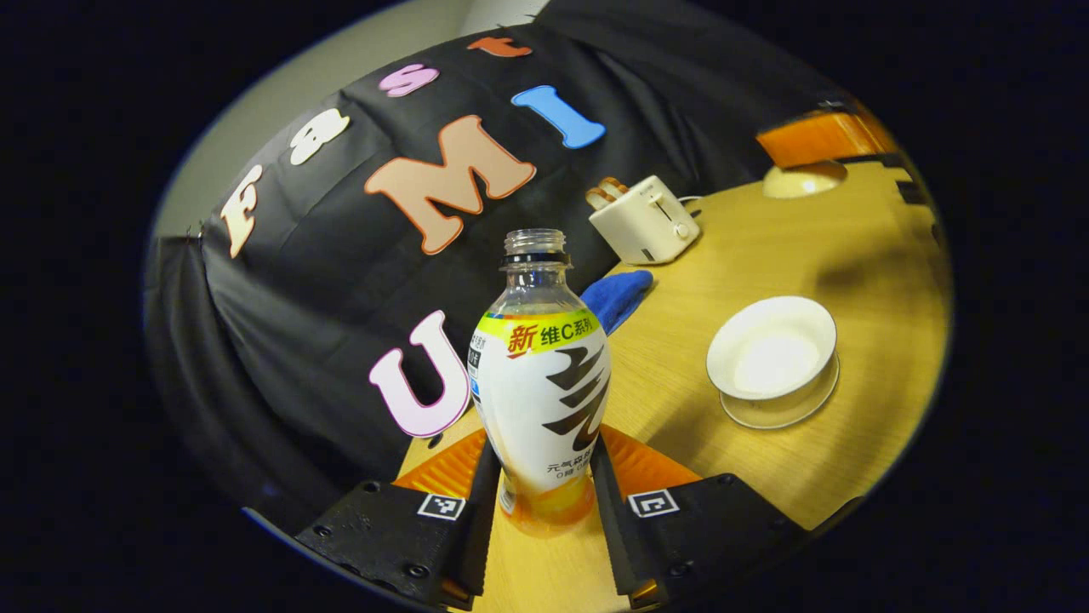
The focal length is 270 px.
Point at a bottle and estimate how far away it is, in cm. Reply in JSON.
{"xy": [538, 346], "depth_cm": 8.6}
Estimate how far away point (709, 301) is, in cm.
29.5
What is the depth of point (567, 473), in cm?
9.9
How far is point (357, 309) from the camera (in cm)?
57.5
